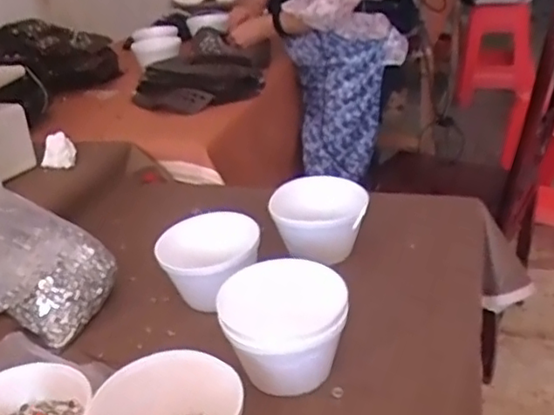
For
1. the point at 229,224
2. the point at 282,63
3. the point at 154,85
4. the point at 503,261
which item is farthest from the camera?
the point at 282,63

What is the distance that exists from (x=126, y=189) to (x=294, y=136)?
601 mm

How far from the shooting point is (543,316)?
1679mm

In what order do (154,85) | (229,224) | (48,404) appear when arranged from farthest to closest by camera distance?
(154,85) → (229,224) → (48,404)

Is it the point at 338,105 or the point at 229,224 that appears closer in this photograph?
the point at 229,224

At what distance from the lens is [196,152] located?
3.649 feet

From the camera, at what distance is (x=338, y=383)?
628mm

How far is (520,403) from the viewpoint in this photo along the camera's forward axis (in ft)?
4.780

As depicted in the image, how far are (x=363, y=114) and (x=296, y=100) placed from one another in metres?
0.175

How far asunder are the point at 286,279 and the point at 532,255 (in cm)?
150.6

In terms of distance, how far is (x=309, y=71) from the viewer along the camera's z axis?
1.549 m

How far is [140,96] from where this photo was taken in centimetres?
133.0

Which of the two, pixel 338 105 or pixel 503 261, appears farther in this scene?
pixel 338 105

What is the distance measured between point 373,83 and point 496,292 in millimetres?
727

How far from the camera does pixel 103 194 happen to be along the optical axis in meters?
1.050

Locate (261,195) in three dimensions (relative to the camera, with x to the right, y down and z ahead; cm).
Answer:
(-2.7, -2.0, 106.8)

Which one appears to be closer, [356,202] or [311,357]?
[311,357]

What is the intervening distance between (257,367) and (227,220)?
0.226 m

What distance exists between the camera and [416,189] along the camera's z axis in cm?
169.8

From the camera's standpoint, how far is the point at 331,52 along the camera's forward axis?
1499 millimetres

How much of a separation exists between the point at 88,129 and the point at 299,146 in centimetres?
56.2

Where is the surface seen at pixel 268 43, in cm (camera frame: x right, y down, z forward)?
(-2.0, -38.0, 145.7)

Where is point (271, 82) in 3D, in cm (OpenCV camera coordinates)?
(-1.2, -28.7, 144.5)
